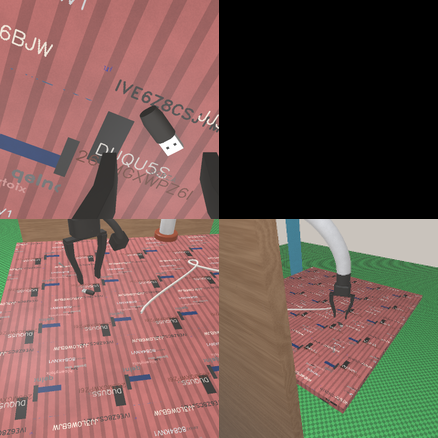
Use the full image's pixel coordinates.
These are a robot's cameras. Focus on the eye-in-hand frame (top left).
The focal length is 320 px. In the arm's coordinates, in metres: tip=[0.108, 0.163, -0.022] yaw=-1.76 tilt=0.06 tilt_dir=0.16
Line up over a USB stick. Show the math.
USB stick: at (161, 130)
Spot straight below the gripper: (156, 132)
Gap right in the image ~ 0.002 m
Gap up in the image ~ 0.001 m
Image right, in the arm's axes = (cos(yaw), sin(yaw)) = (cos(-1.76), sin(-1.76)) = (-0.188, -0.982)
Image up, in the arm's axes = (-sin(yaw), cos(yaw)) = (0.982, -0.188)
Move = gap right * image right + gap up * image up = 0.002 * (-0.188, -0.982) + 0.001 * (0.982, -0.188) = (0.001, -0.002) m
New position = tip + move = (0.108, 0.163) + (0.001, -0.002) = (0.109, 0.161) m
Length of the move = sqrt(0.001**2 + (-0.002)**2) = 0.002 m
Already lined up (within 0.02 m)? 0.002 < 0.02, so yes
